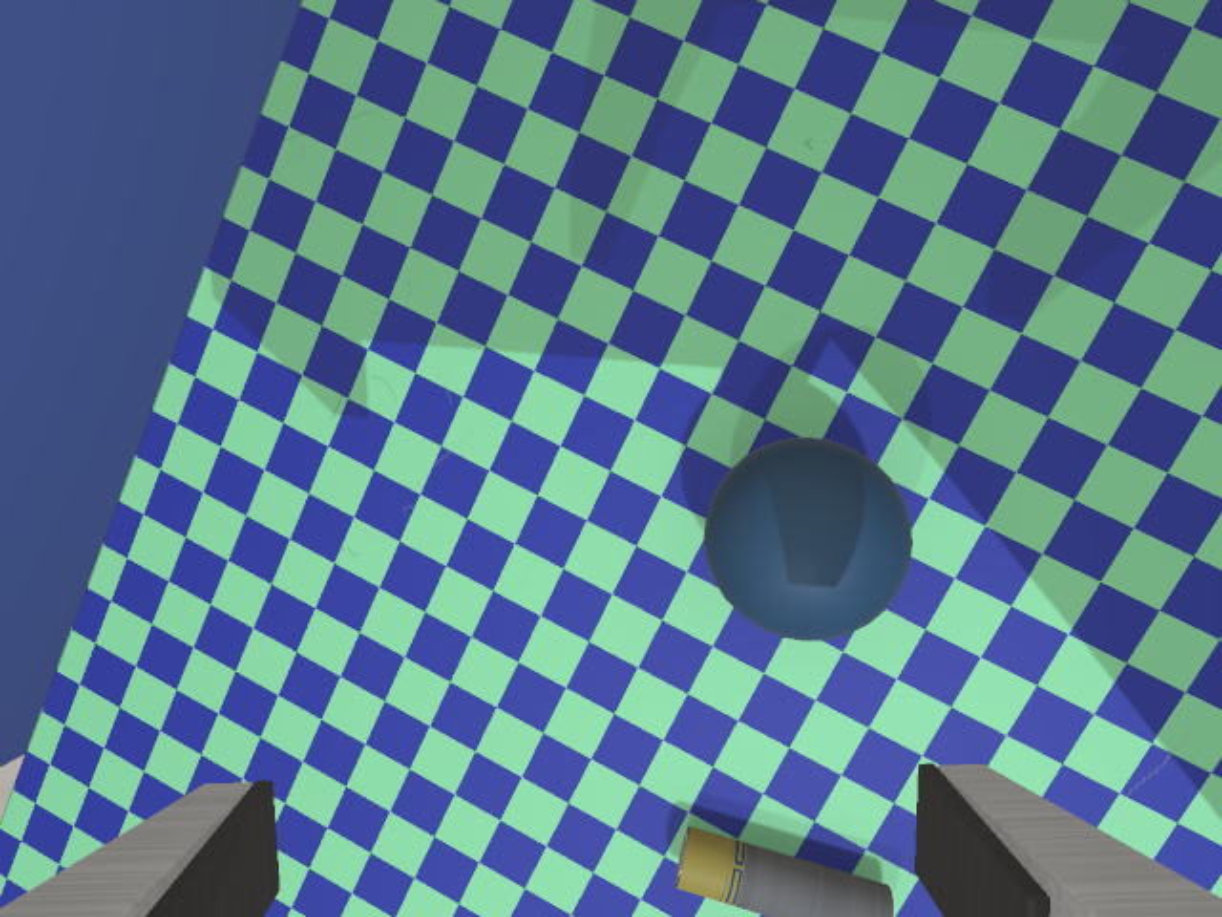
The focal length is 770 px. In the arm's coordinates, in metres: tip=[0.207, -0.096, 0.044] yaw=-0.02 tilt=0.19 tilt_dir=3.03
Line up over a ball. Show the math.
Ball: pixel (808, 539)
Going straight down, the gripper lands at: (667, 602)
Gap right in the image ≈ 0.030 m
Gap up in the image ≈ 0.026 m
Image right, in the arm's axes = (cos(yaw), sin(yaw)) = (cos(-0.02), sin(-0.02)) = (1.000, -0.020)
Image up, in the arm's axes = (-sin(yaw), cos(yaw)) = (0.020, 1.000)
Move = gap right × image right + gap up × image up = 0.030 × (1.000, -0.020) + 0.026 × (0.020, 1.000) = (0.031, 0.025) m
Target = tip + move = (0.207, -0.096) + (0.031, 0.025) = (0.238, -0.071) m
Length of the move = √(0.031² + 0.025²) = 0.040 m
Lined up already (within 0.02 m)? 0.040 ≥ 0.02, so no
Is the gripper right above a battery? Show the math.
Battery: pixel (774, 881)
Going straight down, the gripper lands at: (667, 602)
Gap right in the image ≈ 0.026 m
Gap up in the image ≈ -0.062 m
Image right, in the arm's axes = (cos(yaw), sin(yaw)) = (cos(-0.02), sin(-0.02)) = (1.000, -0.020)
Image up, in the arm's axes = (-sin(yaw), cos(yaw)) = (0.020, 1.000)
Move = gap right × image right + gap up × image up = 0.026 × (1.000, -0.020) + (-0.062) × (0.020, 1.000) = (0.025, -0.063) m
Target = tip + move = (0.207, -0.096) + (0.025, -0.063) = (0.232, -0.159) m
Length of the move = √(0.025² + (-0.063)²) = 0.068 m
Lined up (within 0.02 m)? 0.068 ≥ 0.02, so no
